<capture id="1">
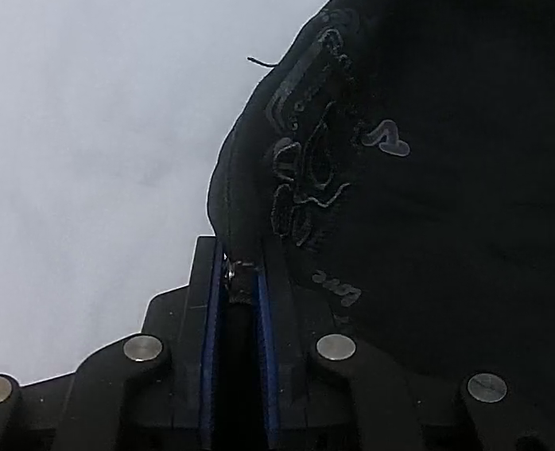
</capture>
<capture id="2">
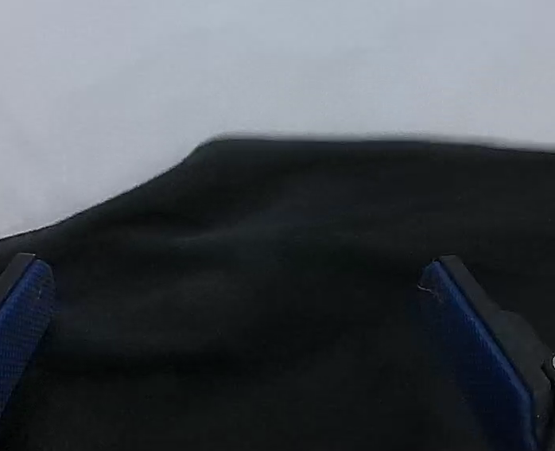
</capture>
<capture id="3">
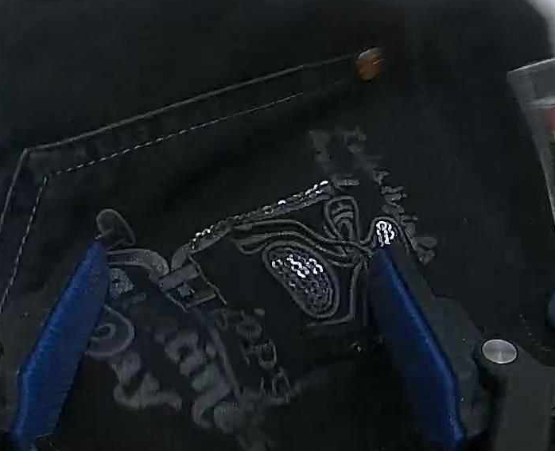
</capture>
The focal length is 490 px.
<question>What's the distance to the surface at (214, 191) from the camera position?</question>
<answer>14.5 centimeters.</answer>
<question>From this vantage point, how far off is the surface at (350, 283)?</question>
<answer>14.1 centimeters.</answer>
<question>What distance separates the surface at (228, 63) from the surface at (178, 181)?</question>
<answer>4.3 centimeters.</answer>
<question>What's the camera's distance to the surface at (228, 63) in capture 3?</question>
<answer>15.2 centimeters.</answer>
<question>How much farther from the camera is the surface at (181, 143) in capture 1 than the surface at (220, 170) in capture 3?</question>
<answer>3.7 centimeters.</answer>
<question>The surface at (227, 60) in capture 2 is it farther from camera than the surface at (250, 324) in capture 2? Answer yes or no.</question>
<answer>Yes.</answer>
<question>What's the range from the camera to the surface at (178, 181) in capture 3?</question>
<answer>14.0 centimeters.</answer>
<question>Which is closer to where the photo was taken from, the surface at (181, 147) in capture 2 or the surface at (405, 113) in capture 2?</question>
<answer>The surface at (181, 147) in capture 2.</answer>
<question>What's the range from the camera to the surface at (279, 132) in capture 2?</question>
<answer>21.1 centimeters.</answer>
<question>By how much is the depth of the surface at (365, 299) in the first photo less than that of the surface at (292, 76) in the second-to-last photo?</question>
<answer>6.3 centimeters.</answer>
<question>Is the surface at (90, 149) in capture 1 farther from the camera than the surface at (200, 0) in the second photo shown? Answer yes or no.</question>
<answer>No.</answer>
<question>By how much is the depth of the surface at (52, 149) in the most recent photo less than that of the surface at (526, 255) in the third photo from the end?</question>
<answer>3.5 centimeters.</answer>
